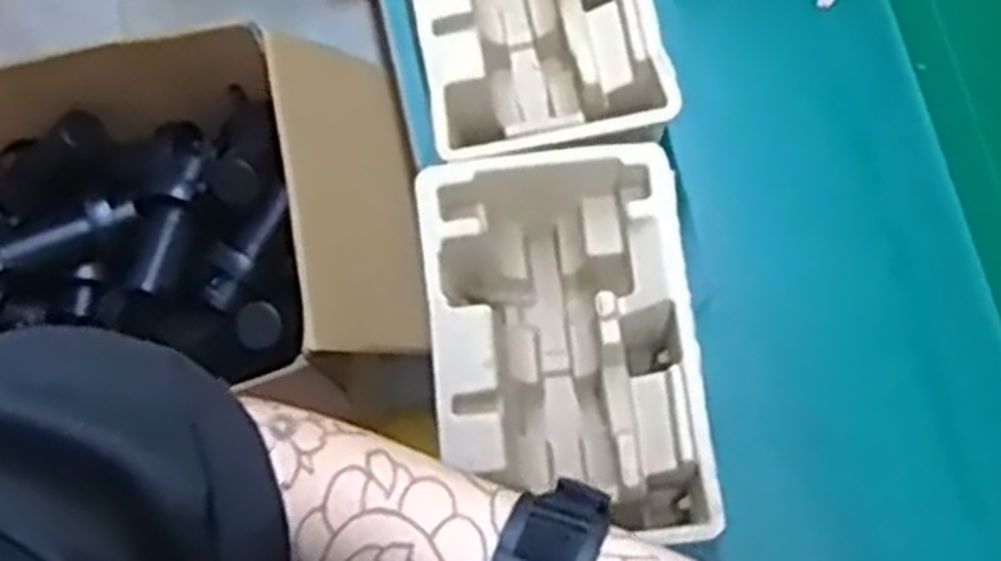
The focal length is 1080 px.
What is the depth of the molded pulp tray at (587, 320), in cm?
63.2
